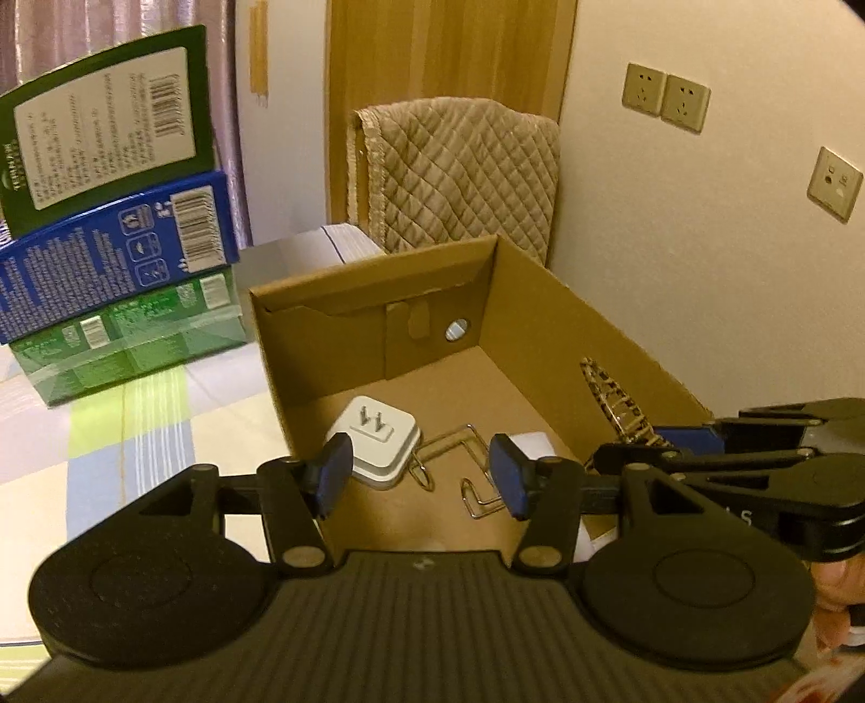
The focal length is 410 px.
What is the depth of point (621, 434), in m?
0.183
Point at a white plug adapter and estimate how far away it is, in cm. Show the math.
Location: (383, 433)
Opposite edges: (336, 420), (409, 460)
Size in pixels = √((409 - 336)² + (460 - 420)²) = 83 px
Actual size ≈ 6.3 cm
Depth = focal length · actual size / size in pixels = 410 · 6.3 / 83 = 31.1 cm
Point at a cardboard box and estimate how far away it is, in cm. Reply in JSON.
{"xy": [169, 233], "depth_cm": 28.2}
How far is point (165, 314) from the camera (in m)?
0.322
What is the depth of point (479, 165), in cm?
61.2
